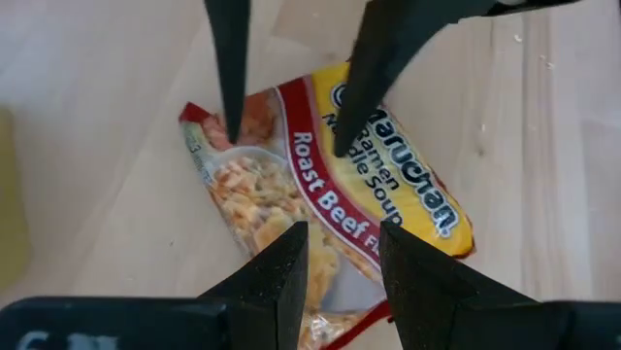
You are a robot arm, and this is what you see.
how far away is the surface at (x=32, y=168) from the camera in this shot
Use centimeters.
17.3
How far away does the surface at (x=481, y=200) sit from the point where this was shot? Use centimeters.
20.2
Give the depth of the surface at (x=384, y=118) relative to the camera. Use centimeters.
17.7
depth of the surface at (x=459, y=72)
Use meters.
0.234
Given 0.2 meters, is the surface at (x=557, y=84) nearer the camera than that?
no
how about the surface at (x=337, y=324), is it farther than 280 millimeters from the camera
no
